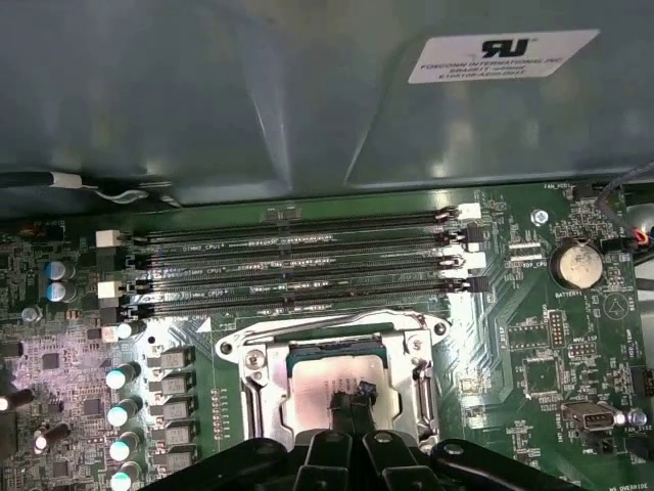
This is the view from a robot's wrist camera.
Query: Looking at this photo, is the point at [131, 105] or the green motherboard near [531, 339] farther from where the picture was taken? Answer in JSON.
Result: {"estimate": "green motherboard near [531, 339]"}
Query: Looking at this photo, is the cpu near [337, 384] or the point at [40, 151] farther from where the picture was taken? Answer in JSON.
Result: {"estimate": "cpu near [337, 384]"}
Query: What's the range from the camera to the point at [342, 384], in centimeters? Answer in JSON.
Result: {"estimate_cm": 17.2}
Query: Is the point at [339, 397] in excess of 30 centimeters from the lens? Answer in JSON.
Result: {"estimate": false}
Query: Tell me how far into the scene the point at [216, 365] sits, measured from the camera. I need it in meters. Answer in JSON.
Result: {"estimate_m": 0.178}
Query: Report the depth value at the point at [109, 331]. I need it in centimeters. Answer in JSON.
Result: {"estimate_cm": 17.5}
